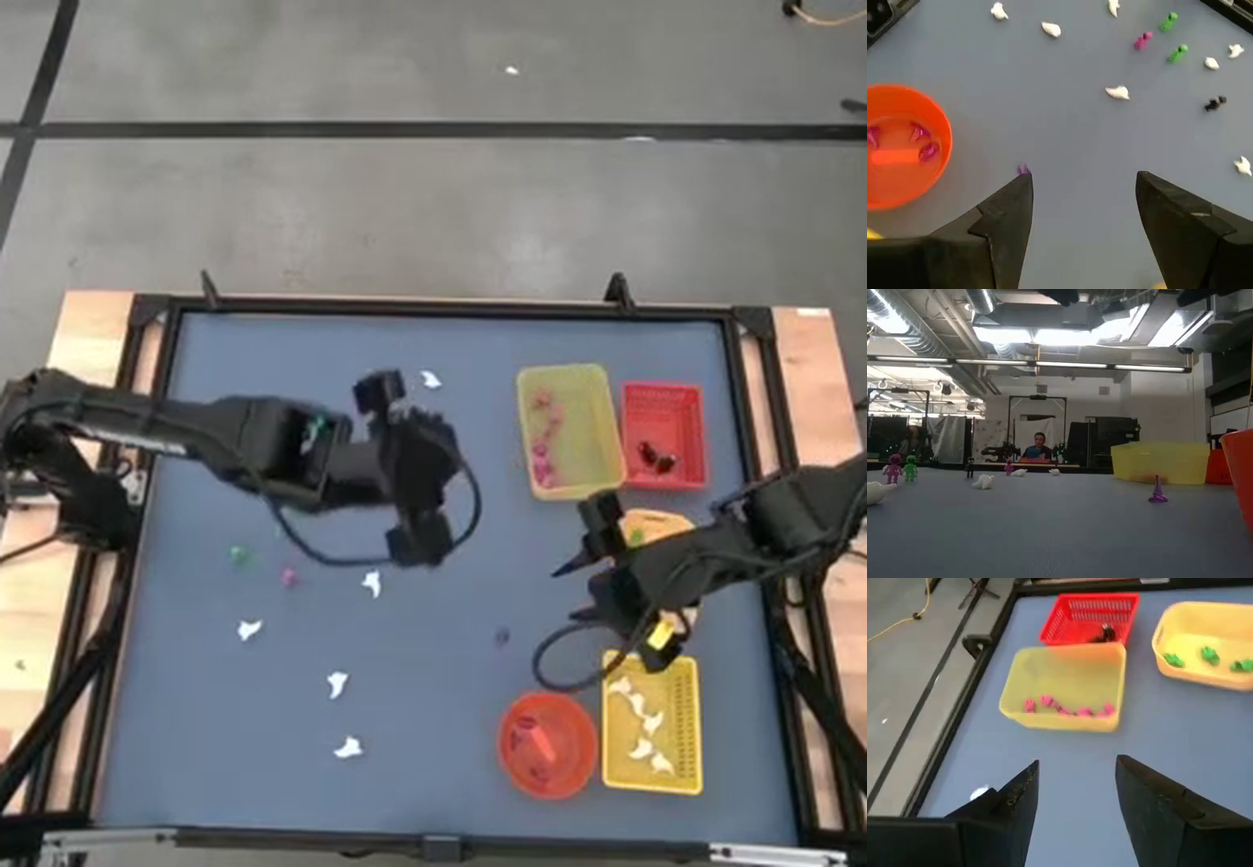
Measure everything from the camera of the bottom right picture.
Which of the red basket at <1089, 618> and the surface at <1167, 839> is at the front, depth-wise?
The surface at <1167, 839>.
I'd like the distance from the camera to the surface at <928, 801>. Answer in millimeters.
451 mm.
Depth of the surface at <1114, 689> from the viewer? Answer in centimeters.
43.3 cm.
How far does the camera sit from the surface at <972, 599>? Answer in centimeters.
219.2 cm.
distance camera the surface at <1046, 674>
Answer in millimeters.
487 mm.
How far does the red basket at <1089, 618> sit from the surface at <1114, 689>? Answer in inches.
6.6 in.
